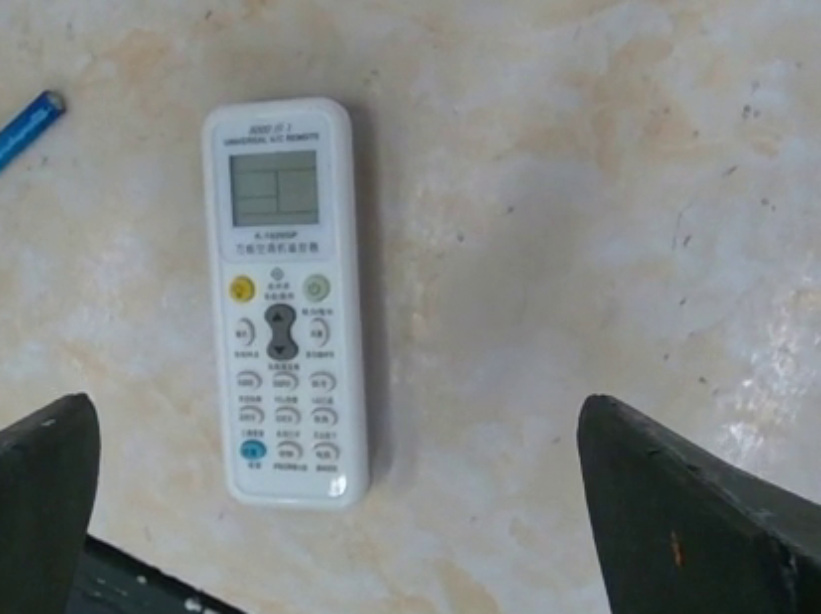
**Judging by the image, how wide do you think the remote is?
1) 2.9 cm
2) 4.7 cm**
2)

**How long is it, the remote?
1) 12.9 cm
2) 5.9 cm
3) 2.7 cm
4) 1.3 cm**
1)

